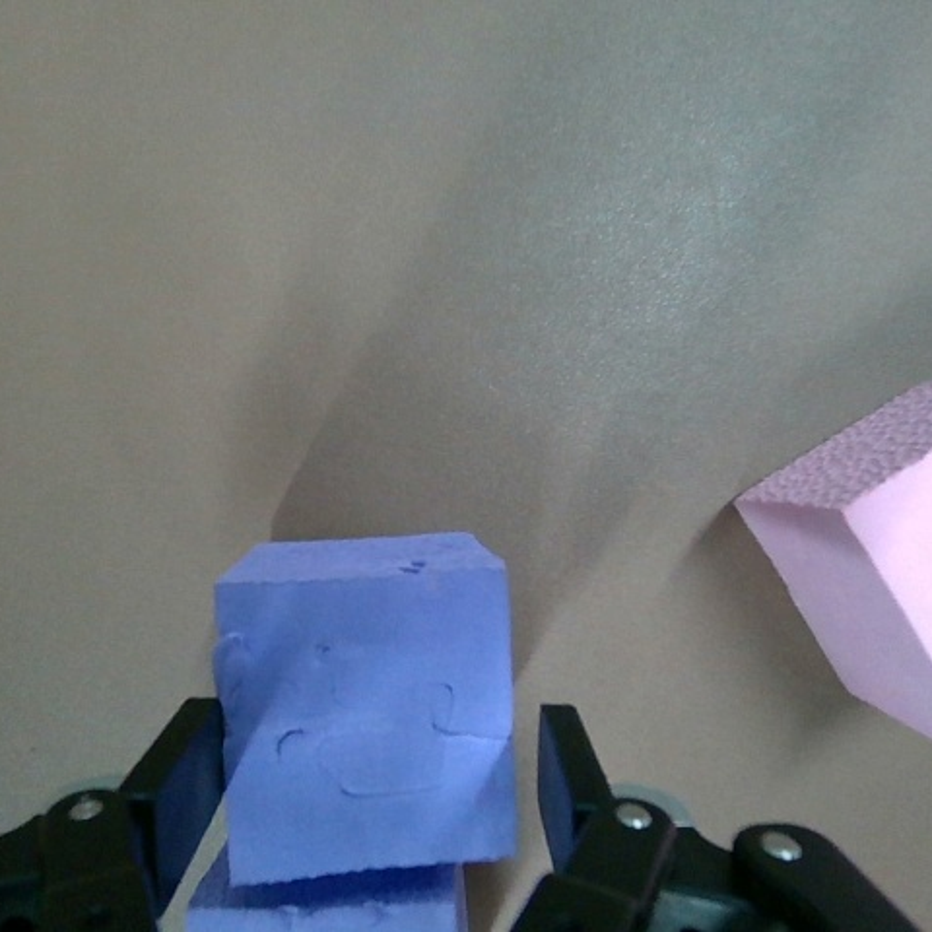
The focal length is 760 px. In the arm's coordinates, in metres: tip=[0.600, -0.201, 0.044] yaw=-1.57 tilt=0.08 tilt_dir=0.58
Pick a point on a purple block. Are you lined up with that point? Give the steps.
Purple block: pixel (362, 721)
Where the gripper would land: (380, 758)
Offset right in the picture ≈ -0.002 m
Offset up in the picture ≈ 0.013 m
Picture right, in the arm's axes = (cos(yaw), sin(yaw)) = (cos(-1.57), sin(-1.57)) = (0.001, -1.000)
Picture up, in the arm's axes = (-sin(yaw), cos(yaw)) = (1.000, 0.001)
Move = offset right * picture right + offset up * picture up = -0.002 * (0.001, -1.000) + 0.013 * (1.000, 0.001) = (0.013, 0.002) m
Goal = tip + move = (0.600, -0.201) + (0.013, 0.002) = (0.613, -0.199) m
Length of the move = sqrt(0.013^2 + 0.002^2) = 0.013 m
Lined up (within 0.02 m)? 0.013 < 0.02, so yes
